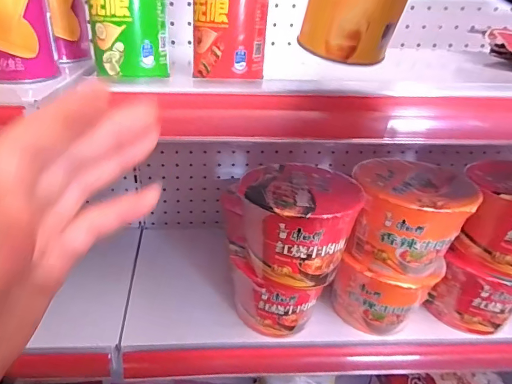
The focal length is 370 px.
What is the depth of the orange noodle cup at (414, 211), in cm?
45.7
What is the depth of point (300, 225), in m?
0.384
